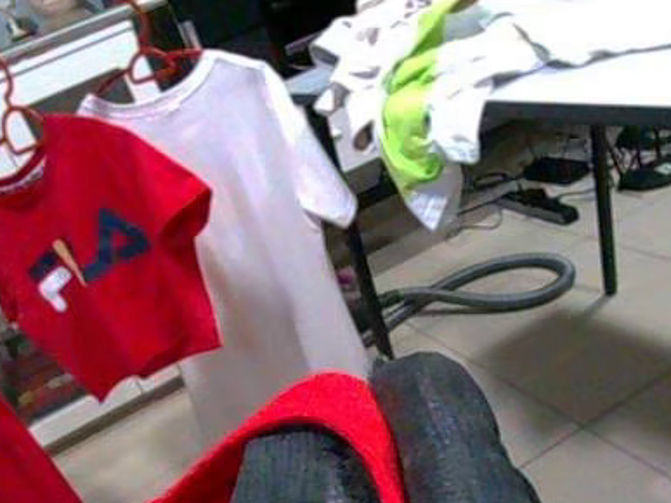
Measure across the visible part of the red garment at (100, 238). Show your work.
True size ≈ 35.2 cm
Endpoints: (46, 117), (158, 368)
Apparent size = √((158 - 46)² + (368 - 117)²) = 275 px
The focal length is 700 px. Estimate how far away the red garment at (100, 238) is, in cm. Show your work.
Depth = focal length × true size / apparent size = 700 × 35.2 / 275 = 89.6 cm
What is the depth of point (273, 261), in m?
1.02
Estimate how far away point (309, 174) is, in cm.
91.8
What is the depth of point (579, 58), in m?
0.63
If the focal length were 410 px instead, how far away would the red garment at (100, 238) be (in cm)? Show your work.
Depth = focal length × true size / apparent size = 410 × 35.2 / 275 = 52.5 cm
